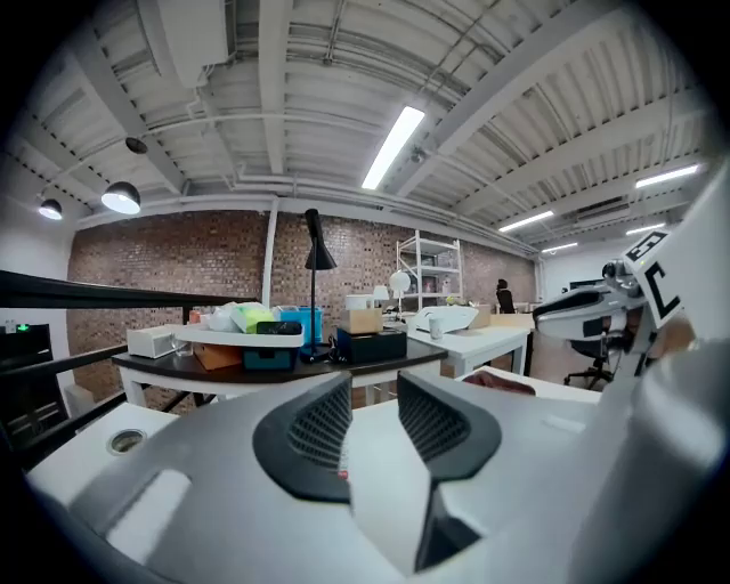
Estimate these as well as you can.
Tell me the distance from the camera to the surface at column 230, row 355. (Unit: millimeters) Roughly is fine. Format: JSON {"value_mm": 404}
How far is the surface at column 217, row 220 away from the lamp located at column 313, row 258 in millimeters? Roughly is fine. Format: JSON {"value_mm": 2808}
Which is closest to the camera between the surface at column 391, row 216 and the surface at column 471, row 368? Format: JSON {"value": "surface at column 471, row 368"}
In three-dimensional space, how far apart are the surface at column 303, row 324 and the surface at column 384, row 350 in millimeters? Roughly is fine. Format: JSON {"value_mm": 388}
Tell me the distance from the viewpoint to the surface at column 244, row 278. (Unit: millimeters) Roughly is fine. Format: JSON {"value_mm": 2221}
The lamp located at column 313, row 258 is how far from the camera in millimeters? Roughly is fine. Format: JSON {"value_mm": 595}
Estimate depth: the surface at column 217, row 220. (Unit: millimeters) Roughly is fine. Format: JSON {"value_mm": 2095}
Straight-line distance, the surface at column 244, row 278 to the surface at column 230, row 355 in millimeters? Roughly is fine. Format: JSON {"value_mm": 2332}
